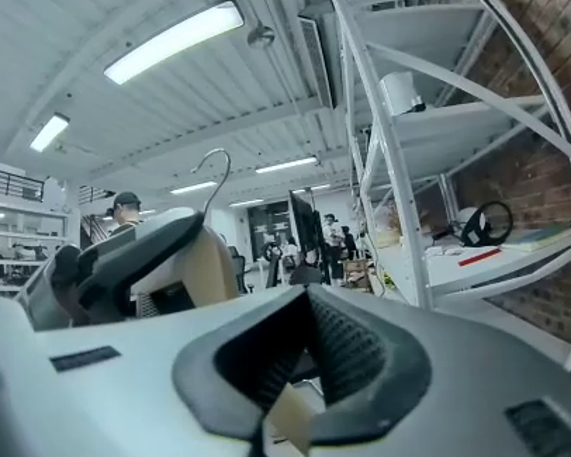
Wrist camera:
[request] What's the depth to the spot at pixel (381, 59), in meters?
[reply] 0.66 meters
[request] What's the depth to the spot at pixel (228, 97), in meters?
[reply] 2.22 meters
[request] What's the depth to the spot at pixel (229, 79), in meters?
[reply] 1.91 meters
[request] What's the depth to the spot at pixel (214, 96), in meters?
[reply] 2.16 meters
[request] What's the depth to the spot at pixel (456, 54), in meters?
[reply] 0.58 meters
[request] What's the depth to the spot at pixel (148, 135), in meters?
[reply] 2.81 meters
